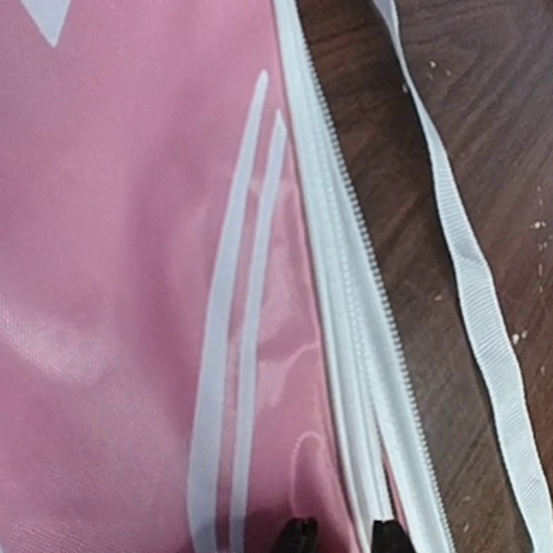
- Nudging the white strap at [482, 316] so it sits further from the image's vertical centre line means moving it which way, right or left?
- Right
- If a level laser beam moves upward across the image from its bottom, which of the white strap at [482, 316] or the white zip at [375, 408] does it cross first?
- The white zip
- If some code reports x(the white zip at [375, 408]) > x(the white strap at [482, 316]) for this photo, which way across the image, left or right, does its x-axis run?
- Left
